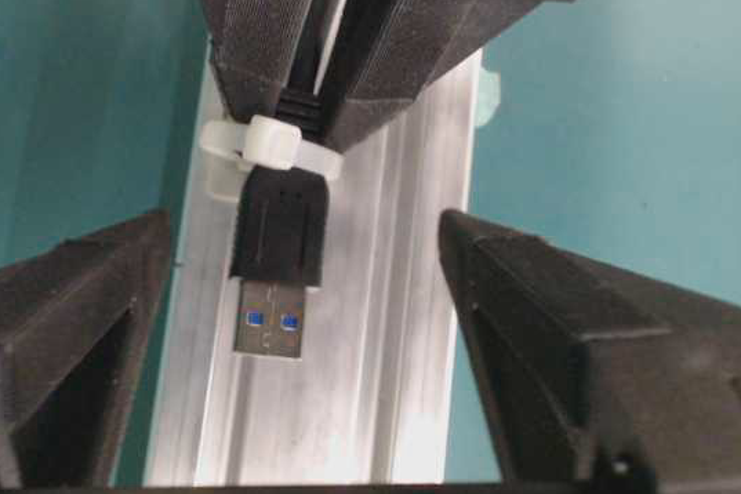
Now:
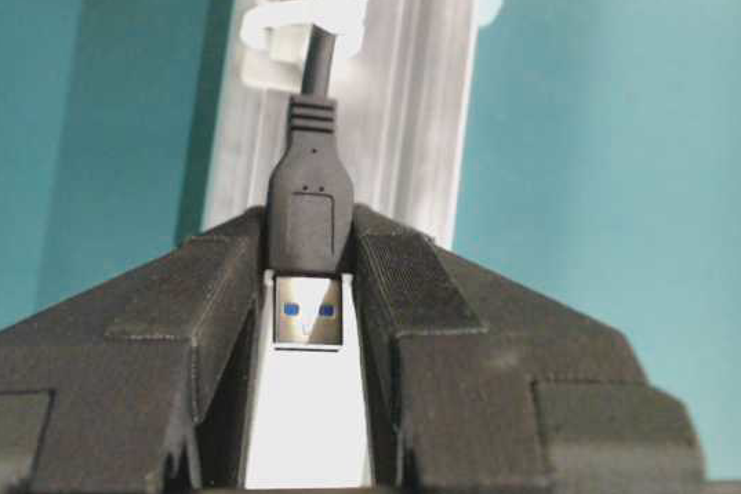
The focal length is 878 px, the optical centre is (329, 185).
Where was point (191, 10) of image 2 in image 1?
[155, 111]
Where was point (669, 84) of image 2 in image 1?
[690, 191]
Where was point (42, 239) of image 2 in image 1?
out of view
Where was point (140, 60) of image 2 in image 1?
[96, 166]
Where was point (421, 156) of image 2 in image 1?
[413, 278]
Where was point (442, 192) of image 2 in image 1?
[438, 320]
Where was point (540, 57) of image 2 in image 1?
[544, 161]
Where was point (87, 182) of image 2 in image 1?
hidden
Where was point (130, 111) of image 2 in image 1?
[84, 224]
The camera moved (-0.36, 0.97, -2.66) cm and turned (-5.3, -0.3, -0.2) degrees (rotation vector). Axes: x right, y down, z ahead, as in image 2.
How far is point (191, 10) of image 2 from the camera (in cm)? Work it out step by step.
Same point in image 1: (155, 111)
Lens distortion: small
Without the rotation = (155, 111) rotated by (5.3, 0.3, 0.2) degrees = (158, 28)
Disparity in x = 158 − 191 = -33 px
Pixels from centre = 158 − 329 = -171 px
Depth = (focal length × move right − pixels from centre × move ahead) / disparity = (878 × (-0.36) − (-171) × (-2.66)) / (-33) = (-316.08 − 454.86) / (-33) = -770.94 / (-33) = 23.4 cm
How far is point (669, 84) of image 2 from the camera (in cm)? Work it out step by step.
Same point in image 1: (690, 191)
Lens distortion: small
Without the rotation = (690, 191) rotated by (5.3, 0.3, 0.2) degrees = (697, 111)
Disparity in x = 697 − 669 = 28 px
Pixels from centre = 697 − 329 = 368 px
Depth = (focal length × move right − pixels from centre × move ahead) / disparity = (878 × (-0.36) − 368 × (-2.66)) / 28 = (-316.08 − (-978.88)) / 28 = 662.8 / 28 = 23.7 cm
